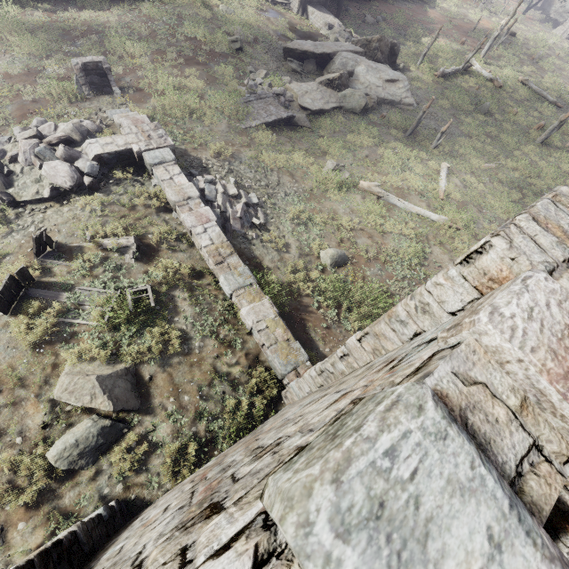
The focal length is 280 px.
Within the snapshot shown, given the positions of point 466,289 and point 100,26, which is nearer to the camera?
point 466,289

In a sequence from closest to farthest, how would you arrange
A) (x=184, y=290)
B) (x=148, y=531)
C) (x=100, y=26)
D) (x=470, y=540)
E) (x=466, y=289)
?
(x=470, y=540) < (x=466, y=289) < (x=148, y=531) < (x=184, y=290) < (x=100, y=26)

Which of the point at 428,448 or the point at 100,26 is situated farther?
the point at 100,26

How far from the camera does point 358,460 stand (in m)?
0.83

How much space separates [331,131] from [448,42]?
3006 centimetres

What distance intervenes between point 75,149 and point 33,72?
8623 mm

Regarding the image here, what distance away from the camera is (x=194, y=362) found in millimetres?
6988

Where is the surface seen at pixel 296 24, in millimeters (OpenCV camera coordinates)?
(1065, -23066, 25234)

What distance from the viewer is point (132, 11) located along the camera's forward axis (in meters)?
18.1

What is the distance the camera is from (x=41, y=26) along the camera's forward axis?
15.7 metres

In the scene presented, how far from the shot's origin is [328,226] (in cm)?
1167

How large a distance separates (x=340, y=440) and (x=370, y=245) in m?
11.1

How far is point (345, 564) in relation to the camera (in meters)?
0.70

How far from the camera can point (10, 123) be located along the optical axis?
10875 mm

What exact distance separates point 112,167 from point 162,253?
390cm

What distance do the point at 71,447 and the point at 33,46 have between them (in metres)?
19.1

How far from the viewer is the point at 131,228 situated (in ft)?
27.7

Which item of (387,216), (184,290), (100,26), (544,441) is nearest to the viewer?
(544,441)

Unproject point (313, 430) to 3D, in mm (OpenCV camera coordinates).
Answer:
(178, 900, 1751)

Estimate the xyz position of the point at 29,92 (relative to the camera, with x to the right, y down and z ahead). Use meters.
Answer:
(-10.62, -8.02, 11.86)

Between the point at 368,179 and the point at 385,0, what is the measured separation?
40661 millimetres

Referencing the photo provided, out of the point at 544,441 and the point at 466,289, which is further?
the point at 466,289

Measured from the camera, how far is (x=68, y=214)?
8.13 meters
